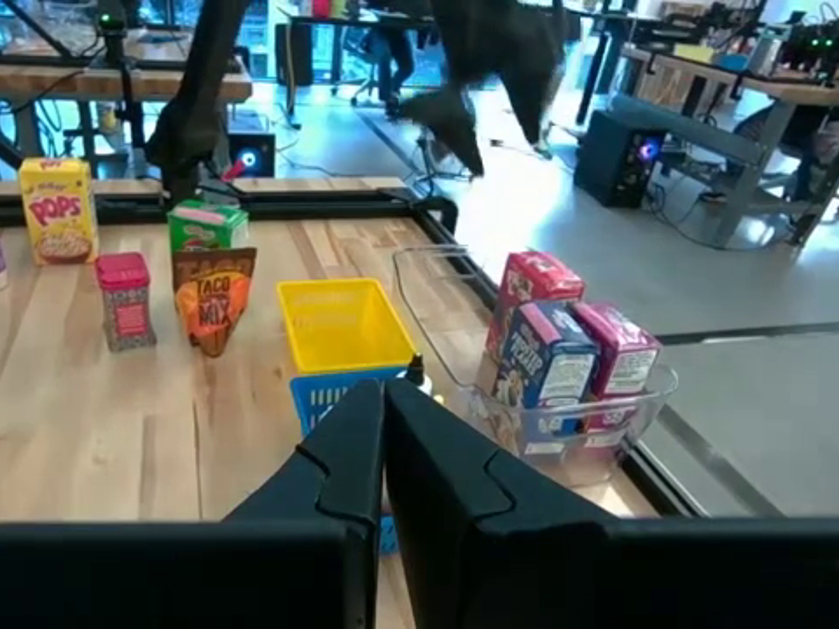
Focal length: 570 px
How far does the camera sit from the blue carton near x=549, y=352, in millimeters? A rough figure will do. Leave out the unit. 421
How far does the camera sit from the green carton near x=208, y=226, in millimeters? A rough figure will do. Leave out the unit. 575
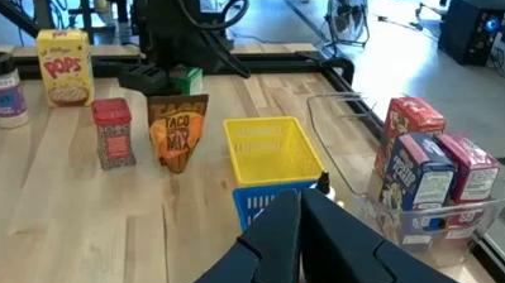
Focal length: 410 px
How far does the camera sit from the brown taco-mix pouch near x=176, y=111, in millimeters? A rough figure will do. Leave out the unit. 545
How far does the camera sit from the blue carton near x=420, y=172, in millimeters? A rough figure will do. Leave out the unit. 422
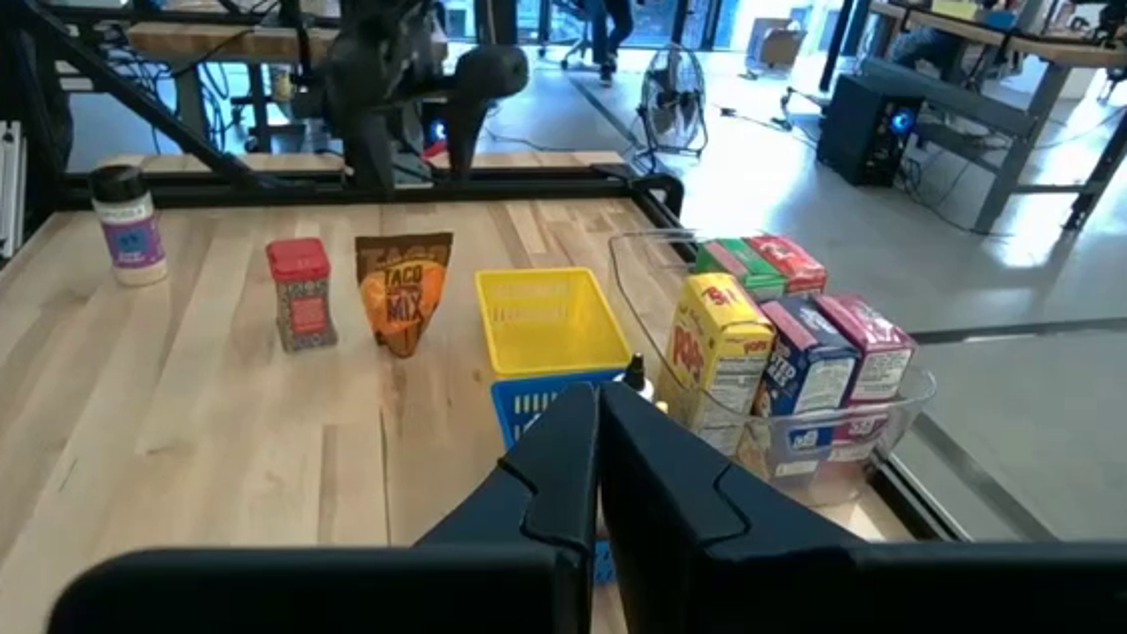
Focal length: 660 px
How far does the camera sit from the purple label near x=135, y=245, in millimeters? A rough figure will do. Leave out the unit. 621
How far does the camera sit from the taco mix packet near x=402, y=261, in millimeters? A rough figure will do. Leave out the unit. 545
